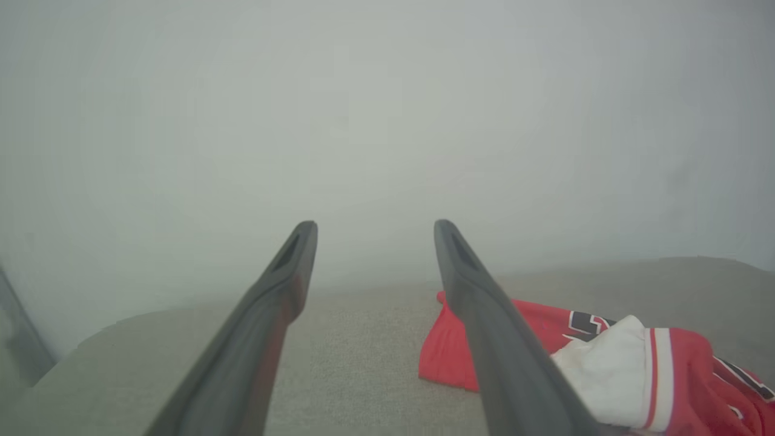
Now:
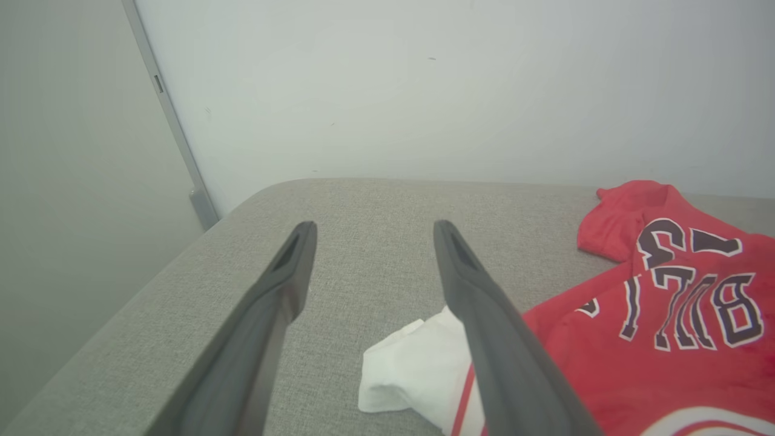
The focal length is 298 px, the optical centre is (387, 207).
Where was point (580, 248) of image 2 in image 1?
[420, 376]
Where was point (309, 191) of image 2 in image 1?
[143, 339]
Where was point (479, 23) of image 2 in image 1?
[326, 144]
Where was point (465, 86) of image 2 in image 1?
[324, 198]
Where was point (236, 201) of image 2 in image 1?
[73, 338]
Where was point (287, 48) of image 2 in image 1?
[128, 168]
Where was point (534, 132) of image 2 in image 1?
[394, 232]
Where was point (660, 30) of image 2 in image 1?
[474, 145]
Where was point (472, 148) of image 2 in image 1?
[341, 252]
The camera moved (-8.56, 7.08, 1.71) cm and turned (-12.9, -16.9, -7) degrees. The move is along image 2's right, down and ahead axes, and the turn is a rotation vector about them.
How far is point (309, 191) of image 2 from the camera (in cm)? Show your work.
In image 1: (143, 339)
Lens distortion: too large to triangulate
Depth by eye ≈ 46.7 cm
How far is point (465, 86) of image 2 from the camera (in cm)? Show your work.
In image 1: (324, 198)
Lens distortion: small
Corrected for the turn = (324, 198) rotated by (12.9, 16.9, 7) degrees = (418, 127)
Shift in x = 418 - 465 = -47 px
Pixels from centre = 418 - 387 = 31 px
Depth = (focal length * move right - pixels from centre * move ahead) / shift = (298 * (-8.56) - 31 * 1.71) / (-47) = (-2550.88 - 53.01) / (-47) = -2603.89 / (-47) = 55.4 cm
